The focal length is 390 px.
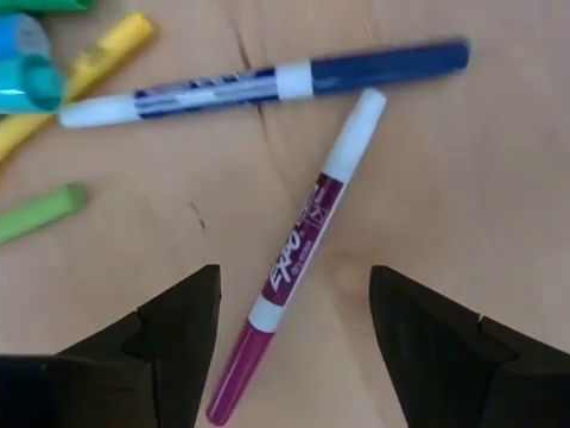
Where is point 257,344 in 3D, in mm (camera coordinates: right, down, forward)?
(-10, 48, 140)

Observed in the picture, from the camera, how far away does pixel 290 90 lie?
126mm

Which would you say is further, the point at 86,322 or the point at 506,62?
the point at 86,322

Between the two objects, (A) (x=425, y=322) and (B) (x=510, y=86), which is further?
(B) (x=510, y=86)

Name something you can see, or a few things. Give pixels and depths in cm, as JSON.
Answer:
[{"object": "purple marker", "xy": [296, 258], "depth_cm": 13.3}]

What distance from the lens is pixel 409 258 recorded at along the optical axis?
138 millimetres

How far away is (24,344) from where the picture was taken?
16.1 centimetres

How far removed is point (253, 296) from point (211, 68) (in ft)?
0.28

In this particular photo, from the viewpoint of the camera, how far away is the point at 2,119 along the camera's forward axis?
0.453ft

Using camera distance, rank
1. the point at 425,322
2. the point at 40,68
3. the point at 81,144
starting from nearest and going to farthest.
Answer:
the point at 425,322 → the point at 40,68 → the point at 81,144

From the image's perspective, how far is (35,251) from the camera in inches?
6.00

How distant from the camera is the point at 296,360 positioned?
14.9cm

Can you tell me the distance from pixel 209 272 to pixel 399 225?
2.82 inches

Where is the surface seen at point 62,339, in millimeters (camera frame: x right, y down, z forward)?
(-96, 54, 159)

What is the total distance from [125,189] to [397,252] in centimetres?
10.4

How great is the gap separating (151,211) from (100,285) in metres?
0.04

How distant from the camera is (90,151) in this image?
5.63 inches

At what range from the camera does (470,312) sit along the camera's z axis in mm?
79
